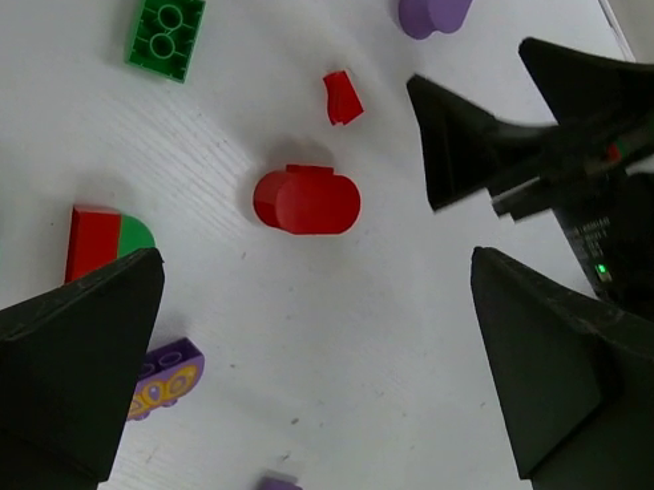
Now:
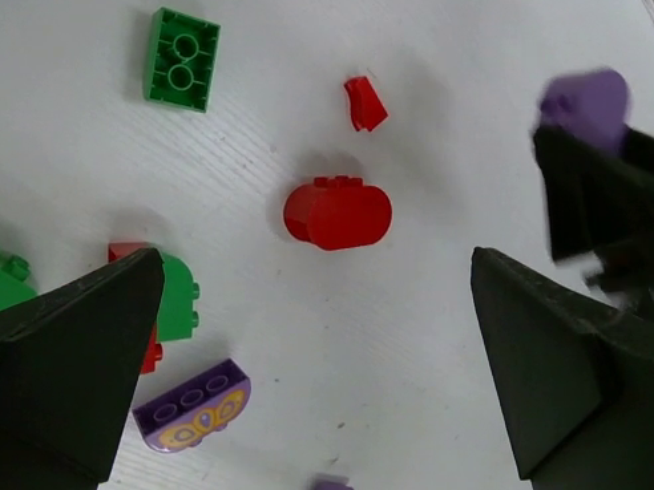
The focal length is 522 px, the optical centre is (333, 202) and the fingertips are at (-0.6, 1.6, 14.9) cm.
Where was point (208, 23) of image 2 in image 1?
out of view
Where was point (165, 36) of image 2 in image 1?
[150, 5]
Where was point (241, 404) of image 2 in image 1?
[192, 380]
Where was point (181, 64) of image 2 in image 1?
[164, 33]
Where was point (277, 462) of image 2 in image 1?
[225, 453]
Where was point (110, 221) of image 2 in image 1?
[78, 182]
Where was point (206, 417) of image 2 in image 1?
[155, 390]
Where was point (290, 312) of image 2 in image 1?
[252, 297]
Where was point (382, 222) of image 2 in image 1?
[350, 212]
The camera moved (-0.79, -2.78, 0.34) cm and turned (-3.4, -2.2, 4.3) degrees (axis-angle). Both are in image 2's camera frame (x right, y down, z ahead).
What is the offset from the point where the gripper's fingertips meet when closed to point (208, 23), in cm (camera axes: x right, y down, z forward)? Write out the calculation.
In image 1: out of view, so can't triangulate
Depth by eye ≈ 27.1 cm
Right of the camera ≈ -6.6 cm
Down from the camera ≈ -9.4 cm
Offset = (right, down, depth) − fingertips = (-6.6, -9.4, 27.1) − (-0.6, 1.6, 14.9) = (-6.0, -11.0, 12.2) cm
Between the fingers? no
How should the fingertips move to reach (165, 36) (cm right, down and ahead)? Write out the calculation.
In image 1: (150, 5)
Lens distortion: small
With the camera's turn undone = (150, 5) rotated by (3.4, 2.2, -4.3) degrees = (153, -14)
Shift in y = -14 − 36 = -50 px
Pixels from centre = -14 − 202 = -216 px
Depth = (focal length × move down − pixels from centre × move ahead) / shift = (522 × (-2.78) − (-216) × 0.34) / (-50) = (-1451.16 − (-73.44)) / (-50) = -1377.72 / (-50) = 27.6 cm
Right of the camera ≈ -9.0 cm
Down from the camera ≈ -8.9 cm
Offset = (right, down, depth) − fingertips = (-9.0, -8.9, 27.6) − (-0.6, 1.6, 14.9) = (-8.4, -10.5, 12.7) cm
Between the fingers? no
